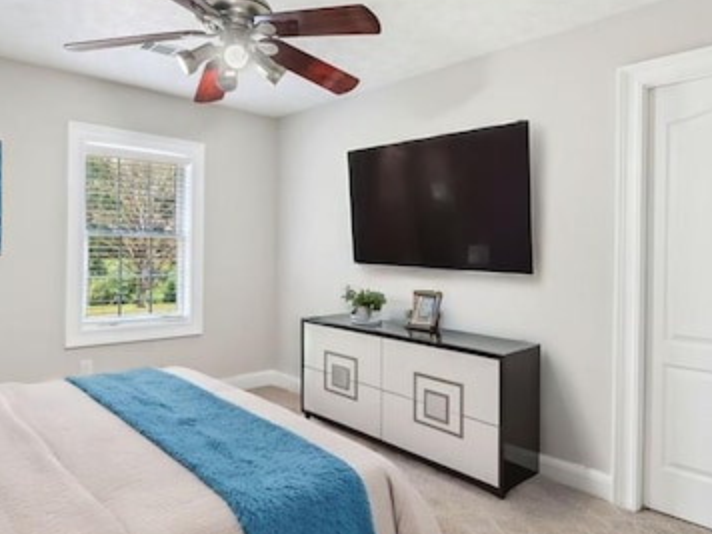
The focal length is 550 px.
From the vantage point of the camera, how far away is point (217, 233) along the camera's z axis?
15.6 feet

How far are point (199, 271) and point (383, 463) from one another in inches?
117

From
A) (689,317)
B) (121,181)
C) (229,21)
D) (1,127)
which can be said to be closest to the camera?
(229,21)

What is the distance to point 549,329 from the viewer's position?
10.7ft

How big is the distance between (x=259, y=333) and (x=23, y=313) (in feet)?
6.56

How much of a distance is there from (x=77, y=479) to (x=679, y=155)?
9.82 feet

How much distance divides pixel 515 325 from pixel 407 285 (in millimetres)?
929

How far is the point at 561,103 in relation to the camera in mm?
3150

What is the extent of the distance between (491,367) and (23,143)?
3.37 m

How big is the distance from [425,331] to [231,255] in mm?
2048

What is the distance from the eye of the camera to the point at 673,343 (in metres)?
2.84

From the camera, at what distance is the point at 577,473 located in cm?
314

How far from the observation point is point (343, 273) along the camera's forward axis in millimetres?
4555

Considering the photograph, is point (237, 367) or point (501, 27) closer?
point (501, 27)

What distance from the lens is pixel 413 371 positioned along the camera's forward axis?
11.1ft

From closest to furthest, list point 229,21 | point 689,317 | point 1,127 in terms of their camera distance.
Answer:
point 229,21 < point 689,317 < point 1,127

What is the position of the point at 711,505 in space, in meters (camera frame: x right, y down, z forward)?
(1.67, 1.12, 2.72)

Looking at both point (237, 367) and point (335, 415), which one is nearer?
point (335, 415)

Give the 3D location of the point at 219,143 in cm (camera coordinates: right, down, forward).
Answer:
(-122, -110, 470)

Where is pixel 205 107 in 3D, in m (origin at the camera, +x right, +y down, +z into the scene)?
(-1.31, -1.38, 4.57)

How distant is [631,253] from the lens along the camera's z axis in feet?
9.47

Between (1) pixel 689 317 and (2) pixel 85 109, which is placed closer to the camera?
(1) pixel 689 317

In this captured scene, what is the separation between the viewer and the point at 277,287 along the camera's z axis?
205 inches
